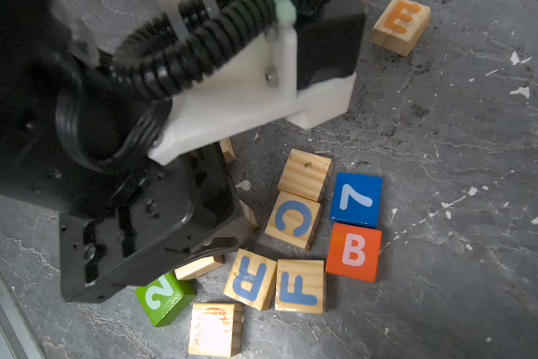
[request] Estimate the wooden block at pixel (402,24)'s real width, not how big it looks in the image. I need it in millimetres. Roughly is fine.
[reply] 32
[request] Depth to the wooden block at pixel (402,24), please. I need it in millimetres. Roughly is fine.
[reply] 207
